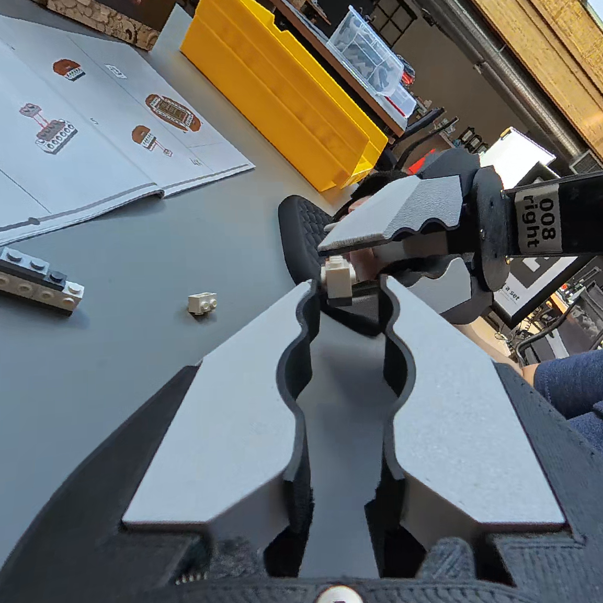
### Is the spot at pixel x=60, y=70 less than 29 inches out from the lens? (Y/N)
Y

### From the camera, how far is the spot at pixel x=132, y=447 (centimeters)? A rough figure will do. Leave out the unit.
8

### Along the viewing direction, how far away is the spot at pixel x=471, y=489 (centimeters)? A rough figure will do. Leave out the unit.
6

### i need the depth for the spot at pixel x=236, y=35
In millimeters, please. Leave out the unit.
572

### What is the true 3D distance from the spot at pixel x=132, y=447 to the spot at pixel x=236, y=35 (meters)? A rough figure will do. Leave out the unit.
0.62

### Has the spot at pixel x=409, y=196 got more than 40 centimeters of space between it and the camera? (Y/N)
N

